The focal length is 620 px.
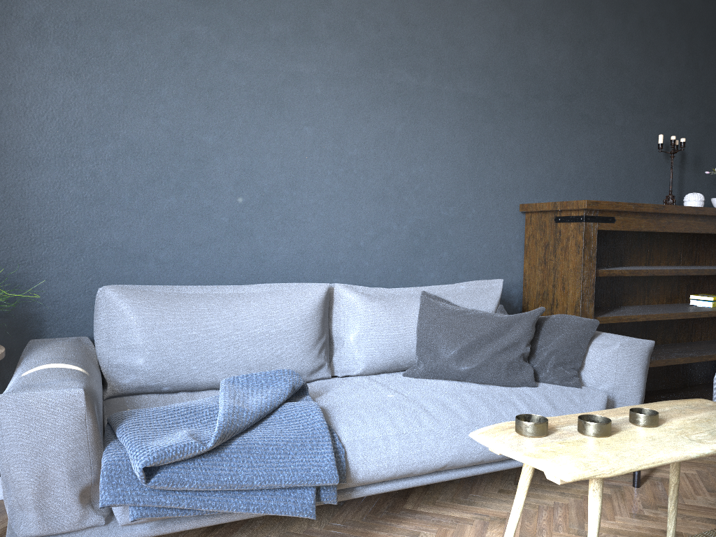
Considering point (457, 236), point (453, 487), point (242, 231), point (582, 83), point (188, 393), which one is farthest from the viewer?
point (582, 83)

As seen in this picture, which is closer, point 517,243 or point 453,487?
point 453,487

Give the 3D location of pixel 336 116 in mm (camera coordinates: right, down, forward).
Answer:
(-95, -723, 2767)

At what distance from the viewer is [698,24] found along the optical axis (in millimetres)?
3785

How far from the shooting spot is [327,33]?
2723 millimetres

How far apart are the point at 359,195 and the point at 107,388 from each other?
53.4 inches

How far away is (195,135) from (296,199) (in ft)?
1.62

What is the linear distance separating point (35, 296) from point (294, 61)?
141 centimetres

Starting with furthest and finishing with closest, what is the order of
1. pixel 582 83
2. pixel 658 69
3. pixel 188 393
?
pixel 658 69 → pixel 582 83 → pixel 188 393

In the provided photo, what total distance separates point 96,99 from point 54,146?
0.23 m

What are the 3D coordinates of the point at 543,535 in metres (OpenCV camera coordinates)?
(0.62, 0.85, 2.06)

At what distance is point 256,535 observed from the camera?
2019 mm

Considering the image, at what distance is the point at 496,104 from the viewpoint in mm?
3151

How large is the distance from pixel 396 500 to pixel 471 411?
482 mm

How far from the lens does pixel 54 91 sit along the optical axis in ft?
7.43

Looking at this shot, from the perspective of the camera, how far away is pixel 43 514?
1508 mm

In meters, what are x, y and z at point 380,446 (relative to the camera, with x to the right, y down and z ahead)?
(0.07, 0.51, 1.89)

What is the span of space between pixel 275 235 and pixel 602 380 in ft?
4.79

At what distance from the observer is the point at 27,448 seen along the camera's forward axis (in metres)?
1.48

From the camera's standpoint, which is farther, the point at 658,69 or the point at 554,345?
the point at 658,69

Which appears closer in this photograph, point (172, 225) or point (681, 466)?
point (172, 225)

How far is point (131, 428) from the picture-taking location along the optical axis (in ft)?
5.46

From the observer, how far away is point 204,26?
8.16 ft
